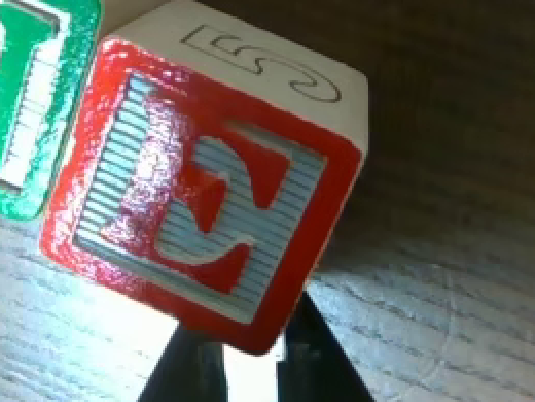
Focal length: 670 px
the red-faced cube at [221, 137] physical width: 3 cm
